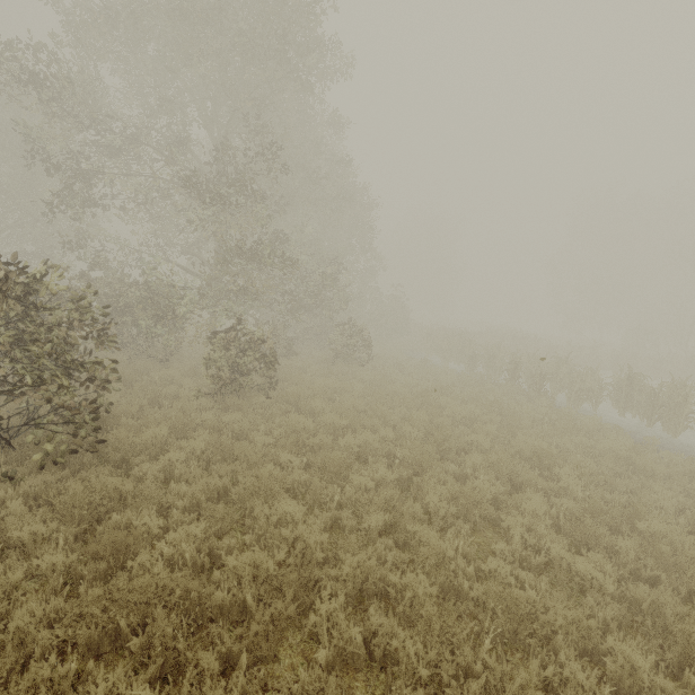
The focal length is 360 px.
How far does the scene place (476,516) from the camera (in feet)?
19.4

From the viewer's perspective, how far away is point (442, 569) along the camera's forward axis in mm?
4414

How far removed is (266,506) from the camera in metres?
5.21

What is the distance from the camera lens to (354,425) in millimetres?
8955

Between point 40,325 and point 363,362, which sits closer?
point 40,325

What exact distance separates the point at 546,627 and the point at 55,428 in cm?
745

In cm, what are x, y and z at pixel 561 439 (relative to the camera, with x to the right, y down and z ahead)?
(573, 247, 972)

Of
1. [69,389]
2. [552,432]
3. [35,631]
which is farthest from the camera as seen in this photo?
[552,432]

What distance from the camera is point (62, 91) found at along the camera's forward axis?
1153cm

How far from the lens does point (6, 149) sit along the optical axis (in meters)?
20.0

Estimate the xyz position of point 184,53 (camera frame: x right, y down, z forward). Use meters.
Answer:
(-6.29, -11.32, 13.91)

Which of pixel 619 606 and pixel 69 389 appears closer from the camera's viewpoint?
pixel 619 606

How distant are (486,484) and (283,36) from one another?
1487cm

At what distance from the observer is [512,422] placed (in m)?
10.4

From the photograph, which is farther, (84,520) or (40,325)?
(40,325)

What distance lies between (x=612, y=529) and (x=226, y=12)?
18550 millimetres

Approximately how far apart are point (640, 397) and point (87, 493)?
17008 mm

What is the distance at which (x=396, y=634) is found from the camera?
3562 millimetres

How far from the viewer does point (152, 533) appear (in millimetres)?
4906

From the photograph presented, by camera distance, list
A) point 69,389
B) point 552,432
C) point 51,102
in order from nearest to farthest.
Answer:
point 69,389 < point 552,432 < point 51,102

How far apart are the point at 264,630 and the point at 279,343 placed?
14.0 metres
